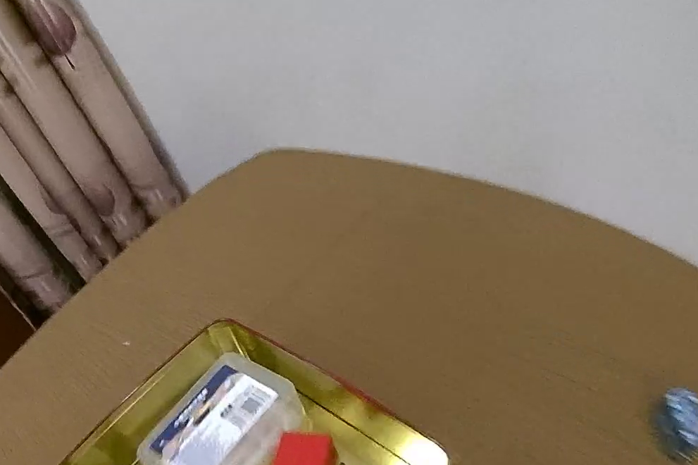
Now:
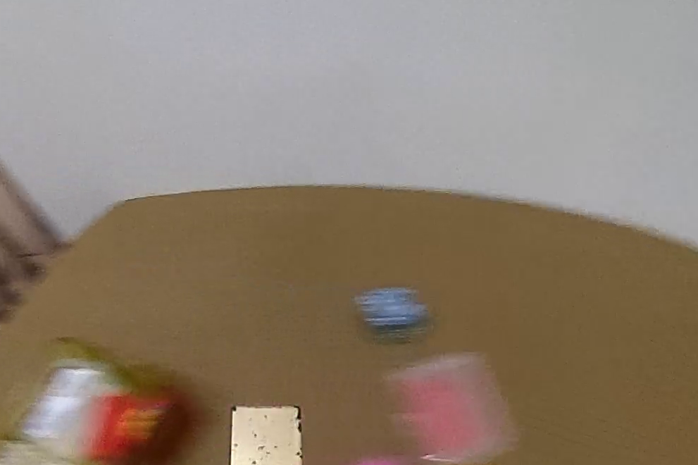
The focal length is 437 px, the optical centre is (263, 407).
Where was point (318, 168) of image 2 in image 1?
[577, 187]
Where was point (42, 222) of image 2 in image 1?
[160, 153]
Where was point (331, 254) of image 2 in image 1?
[608, 311]
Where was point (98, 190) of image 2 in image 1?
[257, 128]
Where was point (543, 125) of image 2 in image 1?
out of view
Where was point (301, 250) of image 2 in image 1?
[570, 291]
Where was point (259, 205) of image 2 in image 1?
[496, 206]
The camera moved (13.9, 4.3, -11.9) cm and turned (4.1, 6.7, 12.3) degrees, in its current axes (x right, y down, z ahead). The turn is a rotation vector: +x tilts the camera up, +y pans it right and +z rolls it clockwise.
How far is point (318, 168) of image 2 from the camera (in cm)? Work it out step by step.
In image 1: (577, 187)
Lens distortion: too large to triangulate
Estimated depth ≈ 44.1 cm
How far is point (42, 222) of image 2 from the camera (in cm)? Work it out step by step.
In image 1: (160, 153)
Lens distortion: too large to triangulate
Estimated depth ≈ 87.5 cm
